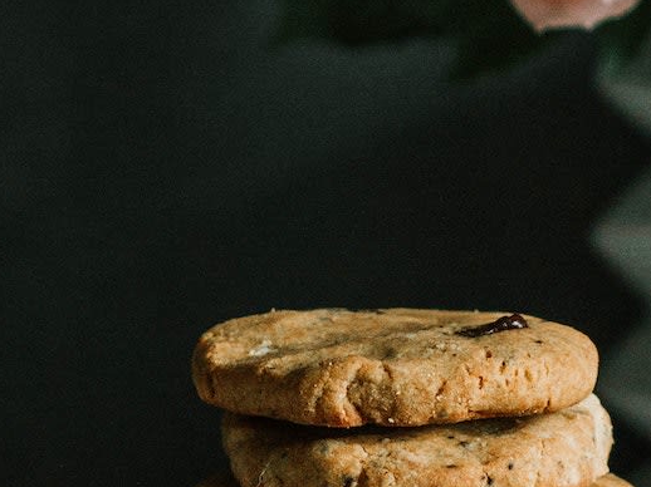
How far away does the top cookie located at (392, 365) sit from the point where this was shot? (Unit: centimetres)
I'd say 58.3 cm.
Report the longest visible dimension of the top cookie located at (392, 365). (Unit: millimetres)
Looks like 63 mm.
